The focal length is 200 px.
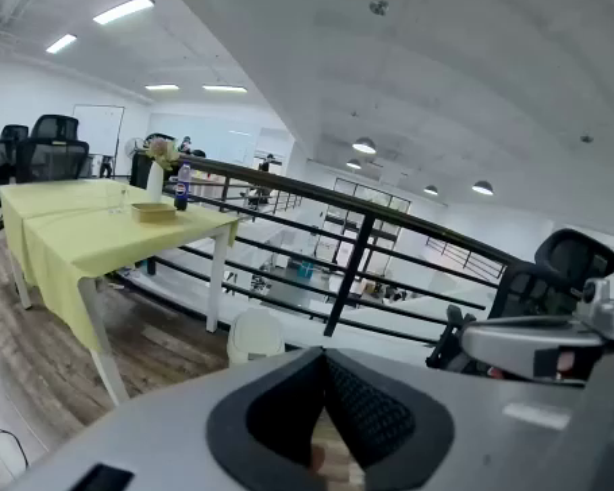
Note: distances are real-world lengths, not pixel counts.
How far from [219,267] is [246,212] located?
351mm

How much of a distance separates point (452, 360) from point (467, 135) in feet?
16.562

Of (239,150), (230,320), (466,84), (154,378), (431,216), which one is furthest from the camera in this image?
(431,216)

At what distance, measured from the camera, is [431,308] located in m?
2.506

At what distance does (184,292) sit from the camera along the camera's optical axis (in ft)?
4.406

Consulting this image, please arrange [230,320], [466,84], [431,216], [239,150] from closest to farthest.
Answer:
[230,320] < [466,84] < [239,150] < [431,216]

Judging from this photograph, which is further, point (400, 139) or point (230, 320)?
point (400, 139)

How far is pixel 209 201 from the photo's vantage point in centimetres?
116.7

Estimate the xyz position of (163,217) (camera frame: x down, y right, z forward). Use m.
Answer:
(-0.105, -0.535, 0.677)

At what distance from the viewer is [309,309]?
1.289 meters

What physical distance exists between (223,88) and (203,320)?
17.954 ft

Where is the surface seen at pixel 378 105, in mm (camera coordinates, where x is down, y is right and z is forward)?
(-3017, 1508, 3739)

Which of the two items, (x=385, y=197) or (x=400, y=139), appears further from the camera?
(x=385, y=197)

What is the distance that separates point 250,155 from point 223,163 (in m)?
4.703

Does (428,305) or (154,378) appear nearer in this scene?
(154,378)

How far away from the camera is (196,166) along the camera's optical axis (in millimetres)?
1109

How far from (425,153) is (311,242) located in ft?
15.867

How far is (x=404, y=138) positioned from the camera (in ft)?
14.914

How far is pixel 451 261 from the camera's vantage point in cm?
584.2

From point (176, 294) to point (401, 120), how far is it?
16.944 ft

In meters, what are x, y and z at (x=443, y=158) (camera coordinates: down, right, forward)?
(-2.413, 3.707, 4.688)

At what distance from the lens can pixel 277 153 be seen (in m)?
5.533

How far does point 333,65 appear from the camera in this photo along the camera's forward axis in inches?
114.27
